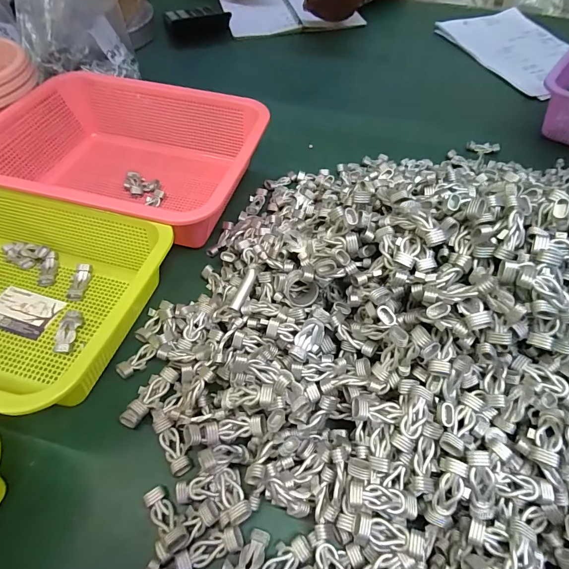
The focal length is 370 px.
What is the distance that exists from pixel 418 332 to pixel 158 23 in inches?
31.23

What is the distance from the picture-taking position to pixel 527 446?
0.244m

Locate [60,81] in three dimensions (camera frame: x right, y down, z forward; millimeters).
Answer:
(-297, -271, 496)

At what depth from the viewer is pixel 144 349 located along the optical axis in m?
0.350

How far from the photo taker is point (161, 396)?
32.1 centimetres

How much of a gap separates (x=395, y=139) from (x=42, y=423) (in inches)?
21.37

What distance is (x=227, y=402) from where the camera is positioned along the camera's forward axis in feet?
0.930

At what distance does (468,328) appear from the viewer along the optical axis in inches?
9.32

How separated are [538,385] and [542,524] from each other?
8.7 centimetres

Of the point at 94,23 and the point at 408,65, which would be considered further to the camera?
the point at 408,65

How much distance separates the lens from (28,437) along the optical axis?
0.309 m

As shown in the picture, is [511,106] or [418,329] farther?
[511,106]

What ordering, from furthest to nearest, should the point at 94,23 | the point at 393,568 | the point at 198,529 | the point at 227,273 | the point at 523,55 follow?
the point at 523,55, the point at 94,23, the point at 227,273, the point at 198,529, the point at 393,568

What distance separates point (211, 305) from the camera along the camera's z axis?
1.173 ft

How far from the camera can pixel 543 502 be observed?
0.774ft

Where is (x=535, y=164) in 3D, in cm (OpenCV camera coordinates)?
(34.6, -16.6, 49.4)

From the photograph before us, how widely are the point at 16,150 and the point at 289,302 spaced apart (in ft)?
1.296

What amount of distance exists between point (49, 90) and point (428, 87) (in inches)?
23.22

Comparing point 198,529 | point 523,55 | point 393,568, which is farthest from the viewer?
point 523,55

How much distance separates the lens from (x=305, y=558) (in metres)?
0.257

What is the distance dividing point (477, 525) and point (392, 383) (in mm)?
98

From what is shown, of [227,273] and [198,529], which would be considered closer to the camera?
[198,529]

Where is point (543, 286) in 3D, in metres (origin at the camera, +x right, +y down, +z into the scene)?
(0.161, 0.001, 0.226)
